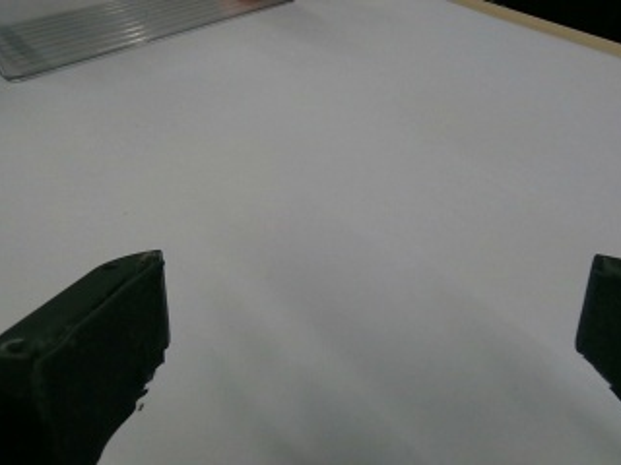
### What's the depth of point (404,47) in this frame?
13 inches

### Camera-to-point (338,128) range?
10 inches

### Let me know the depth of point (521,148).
9 inches

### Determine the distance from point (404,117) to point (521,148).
3 inches

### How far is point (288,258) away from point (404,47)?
9 inches

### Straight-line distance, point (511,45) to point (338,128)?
8 inches

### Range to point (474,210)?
8 inches

